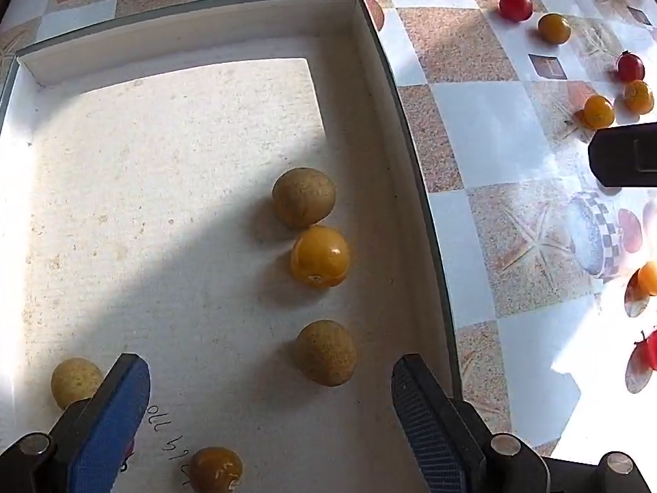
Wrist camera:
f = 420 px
Prompt: If you stood in front of the camera looking at it, would the red tomato @ (x=514, y=5) be on your left?
Response: yes

Prompt: Seen from the camera, is the motion right or left when the hand shifts sideways from where the red tomato @ (x=514, y=5) is to where the yellow tomato @ (x=317, y=261) is?
Response: left

Prompt: If you covered the half of the photo that does show the part of the shallow white tray @ (x=130, y=230), which half would stay visible, right or left?
Response: right

Prompt: Would it be wrong to say the part of the shallow white tray @ (x=130, y=230) is in the right half of the picture?
Response: yes

